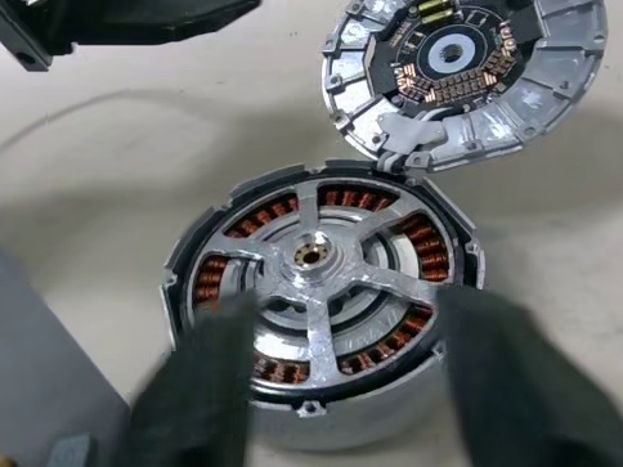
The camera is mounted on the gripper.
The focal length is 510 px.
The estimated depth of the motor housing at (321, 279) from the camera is 13.9 cm.
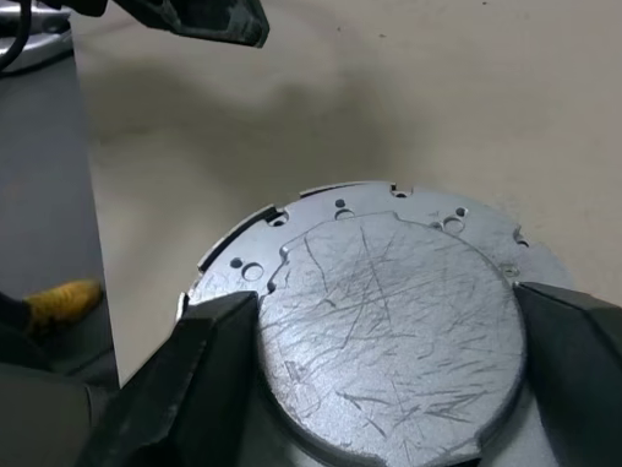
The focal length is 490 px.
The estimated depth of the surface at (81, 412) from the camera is 29.1 cm.
